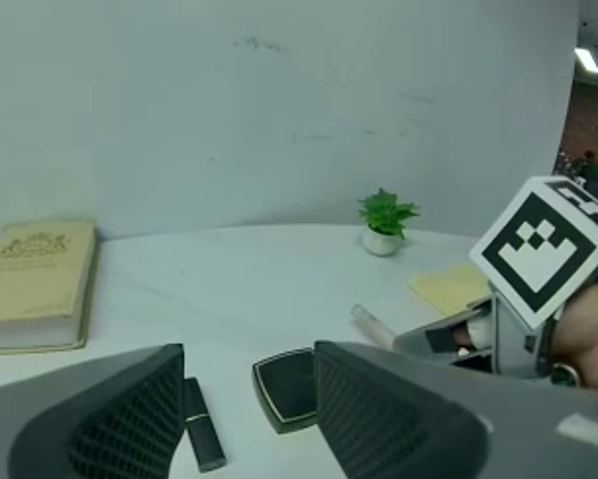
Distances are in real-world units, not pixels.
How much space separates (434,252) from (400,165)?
262 mm

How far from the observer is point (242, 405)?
0.242m

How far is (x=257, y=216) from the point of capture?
55.4 centimetres

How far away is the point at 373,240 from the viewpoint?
1.619ft

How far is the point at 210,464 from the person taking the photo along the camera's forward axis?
0.180m

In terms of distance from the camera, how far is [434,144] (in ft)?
2.459

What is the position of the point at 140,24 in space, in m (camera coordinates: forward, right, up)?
(0.305, -0.212, 0.296)

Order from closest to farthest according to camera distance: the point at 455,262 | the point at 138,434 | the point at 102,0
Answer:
the point at 138,434 → the point at 102,0 → the point at 455,262

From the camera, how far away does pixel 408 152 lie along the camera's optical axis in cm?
70.7

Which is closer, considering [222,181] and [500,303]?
[500,303]

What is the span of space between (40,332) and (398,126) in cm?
73.9

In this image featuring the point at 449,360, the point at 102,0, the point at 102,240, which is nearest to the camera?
the point at 449,360

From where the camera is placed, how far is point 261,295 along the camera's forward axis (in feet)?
1.245

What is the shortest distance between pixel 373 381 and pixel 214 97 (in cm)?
44.9

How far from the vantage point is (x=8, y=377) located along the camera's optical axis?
18.9cm

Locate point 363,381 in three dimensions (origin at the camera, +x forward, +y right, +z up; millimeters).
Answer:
(79, 18, -39)

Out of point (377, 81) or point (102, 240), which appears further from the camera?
point (377, 81)

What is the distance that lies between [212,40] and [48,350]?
458mm

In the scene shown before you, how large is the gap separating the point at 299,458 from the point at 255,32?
0.535m

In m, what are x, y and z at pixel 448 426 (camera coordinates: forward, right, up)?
(0.054, 0.031, -0.038)

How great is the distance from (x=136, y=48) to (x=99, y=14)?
7.1cm

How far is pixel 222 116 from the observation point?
434mm

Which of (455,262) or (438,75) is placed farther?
(438,75)
